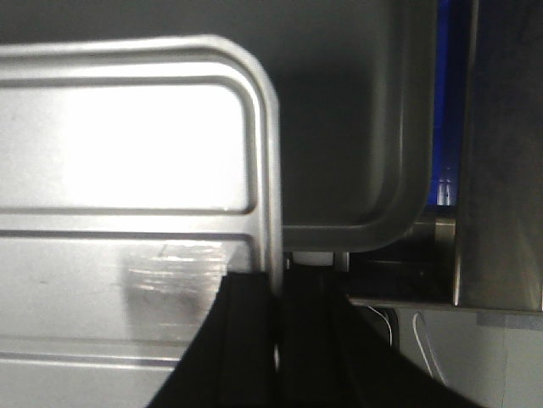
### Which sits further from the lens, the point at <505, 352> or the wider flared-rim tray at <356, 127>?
The point at <505, 352>

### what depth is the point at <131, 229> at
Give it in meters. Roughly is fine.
0.12 m

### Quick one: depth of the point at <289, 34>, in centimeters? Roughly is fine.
22 cm

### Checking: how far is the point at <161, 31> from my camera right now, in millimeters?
222 mm

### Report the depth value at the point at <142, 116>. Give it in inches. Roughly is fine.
4 in

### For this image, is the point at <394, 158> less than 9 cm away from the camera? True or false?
False

